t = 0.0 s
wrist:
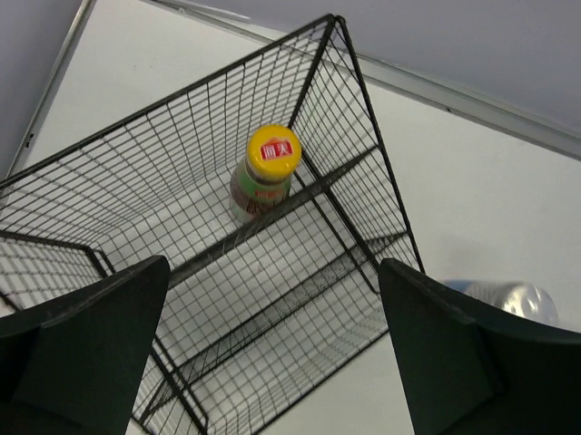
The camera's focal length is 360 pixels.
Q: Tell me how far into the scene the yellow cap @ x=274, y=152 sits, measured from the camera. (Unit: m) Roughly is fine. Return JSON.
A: {"estimate_m": 0.21}
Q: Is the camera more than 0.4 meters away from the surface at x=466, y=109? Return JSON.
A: {"estimate": true}
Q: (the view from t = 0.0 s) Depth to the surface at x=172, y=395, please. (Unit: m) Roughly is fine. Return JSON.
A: {"estimate_m": 0.33}
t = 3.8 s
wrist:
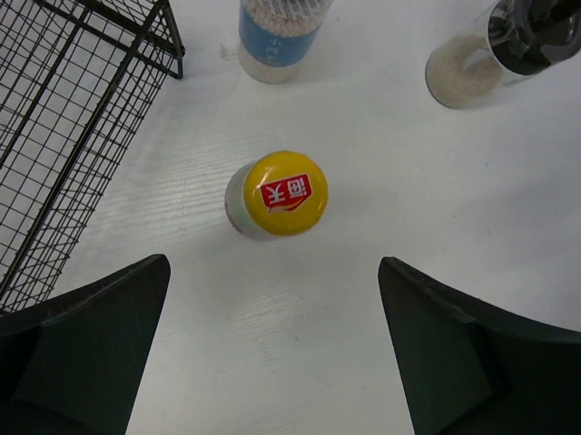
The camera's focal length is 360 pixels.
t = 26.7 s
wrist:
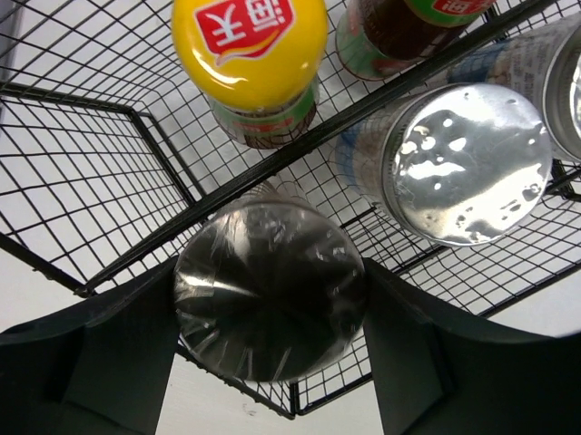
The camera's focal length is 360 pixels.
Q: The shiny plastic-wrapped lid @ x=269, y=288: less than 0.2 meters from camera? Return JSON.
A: {"estimate": true}
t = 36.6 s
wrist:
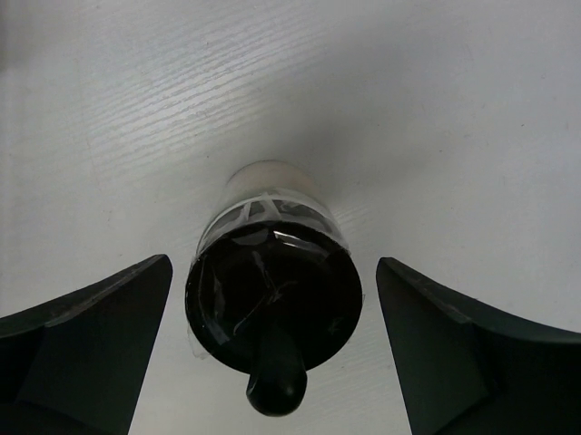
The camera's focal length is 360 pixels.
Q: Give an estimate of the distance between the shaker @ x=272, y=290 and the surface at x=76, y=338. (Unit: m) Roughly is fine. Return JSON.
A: {"estimate_m": 0.05}
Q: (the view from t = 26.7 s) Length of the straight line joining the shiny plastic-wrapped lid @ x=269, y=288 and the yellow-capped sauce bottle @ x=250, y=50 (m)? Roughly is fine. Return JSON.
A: {"estimate_m": 0.07}
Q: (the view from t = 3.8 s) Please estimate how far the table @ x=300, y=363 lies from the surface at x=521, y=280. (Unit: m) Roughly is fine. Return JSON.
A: {"estimate_m": 0.24}
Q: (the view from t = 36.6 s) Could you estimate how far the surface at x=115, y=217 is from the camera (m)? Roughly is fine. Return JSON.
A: {"estimate_m": 0.22}
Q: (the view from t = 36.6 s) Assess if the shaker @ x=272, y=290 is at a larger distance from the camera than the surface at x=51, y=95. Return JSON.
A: {"estimate": false}
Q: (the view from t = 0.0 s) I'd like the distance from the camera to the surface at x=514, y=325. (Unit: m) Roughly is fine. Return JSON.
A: {"estimate_m": 0.08}
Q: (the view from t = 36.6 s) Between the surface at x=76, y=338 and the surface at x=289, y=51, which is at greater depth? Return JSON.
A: {"estimate": "surface at x=289, y=51"}
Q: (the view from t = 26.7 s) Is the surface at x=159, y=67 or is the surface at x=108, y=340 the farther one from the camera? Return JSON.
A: {"estimate": "surface at x=159, y=67"}
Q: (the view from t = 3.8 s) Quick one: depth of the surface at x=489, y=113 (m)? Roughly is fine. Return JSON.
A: {"estimate_m": 0.35}
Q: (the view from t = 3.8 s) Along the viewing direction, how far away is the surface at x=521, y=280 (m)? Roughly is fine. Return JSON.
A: {"estimate_m": 0.36}
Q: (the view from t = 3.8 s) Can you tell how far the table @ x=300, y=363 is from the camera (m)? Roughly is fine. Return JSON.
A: {"estimate_m": 0.33}
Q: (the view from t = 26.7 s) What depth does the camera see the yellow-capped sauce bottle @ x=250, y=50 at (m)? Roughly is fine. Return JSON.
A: {"estimate_m": 0.07}
